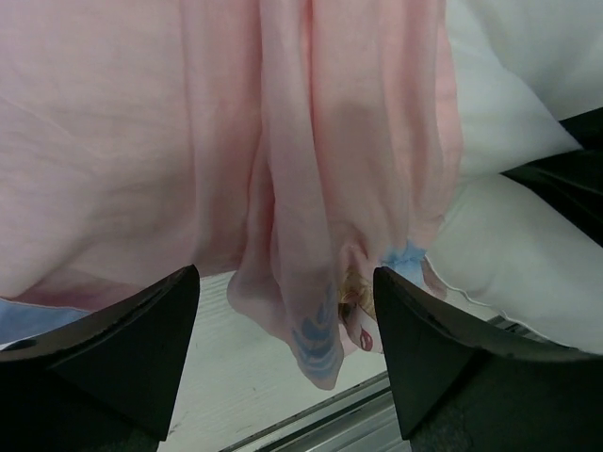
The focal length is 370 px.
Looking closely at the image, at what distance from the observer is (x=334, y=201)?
6.21 inches

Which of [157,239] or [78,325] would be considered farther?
[157,239]

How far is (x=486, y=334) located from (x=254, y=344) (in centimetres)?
25.7

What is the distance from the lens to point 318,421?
0.346 m

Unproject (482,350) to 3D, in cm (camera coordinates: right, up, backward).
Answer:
(3.3, -2.2, -6.6)

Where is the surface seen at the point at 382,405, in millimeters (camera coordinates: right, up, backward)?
(84, -176, -370)

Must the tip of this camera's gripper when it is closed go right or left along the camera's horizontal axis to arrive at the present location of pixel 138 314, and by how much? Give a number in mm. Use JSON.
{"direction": "left", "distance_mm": 36}

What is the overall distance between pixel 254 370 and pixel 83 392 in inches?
10.27

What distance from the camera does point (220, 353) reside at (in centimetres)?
30.3

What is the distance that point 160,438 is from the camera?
10.9 centimetres

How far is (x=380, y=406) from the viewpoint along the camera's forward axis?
1.210 feet

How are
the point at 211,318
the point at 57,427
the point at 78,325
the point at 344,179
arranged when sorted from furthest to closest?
the point at 211,318, the point at 344,179, the point at 78,325, the point at 57,427

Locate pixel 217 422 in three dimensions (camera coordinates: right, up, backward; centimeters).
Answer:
(-7.0, -16.2, -31.1)

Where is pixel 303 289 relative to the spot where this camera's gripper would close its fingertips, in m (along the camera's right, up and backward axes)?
(0.007, -0.008, -0.006)

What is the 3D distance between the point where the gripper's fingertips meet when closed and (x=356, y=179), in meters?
0.048

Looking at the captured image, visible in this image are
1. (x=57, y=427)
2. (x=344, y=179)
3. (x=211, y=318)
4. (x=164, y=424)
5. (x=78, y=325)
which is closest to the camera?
(x=57, y=427)

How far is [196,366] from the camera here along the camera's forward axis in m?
0.297

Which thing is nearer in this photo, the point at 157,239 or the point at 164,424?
the point at 164,424

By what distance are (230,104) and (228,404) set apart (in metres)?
0.261

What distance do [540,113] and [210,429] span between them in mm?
322

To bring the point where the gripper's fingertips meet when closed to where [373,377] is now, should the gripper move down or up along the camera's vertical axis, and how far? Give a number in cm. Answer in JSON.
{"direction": "down", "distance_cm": 12.6}

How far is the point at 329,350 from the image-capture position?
17.5cm

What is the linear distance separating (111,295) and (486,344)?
0.543 ft

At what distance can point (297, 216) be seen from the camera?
143mm

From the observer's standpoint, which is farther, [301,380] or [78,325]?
[301,380]

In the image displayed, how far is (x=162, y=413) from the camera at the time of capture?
0.361ft

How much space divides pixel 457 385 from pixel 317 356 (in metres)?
0.109
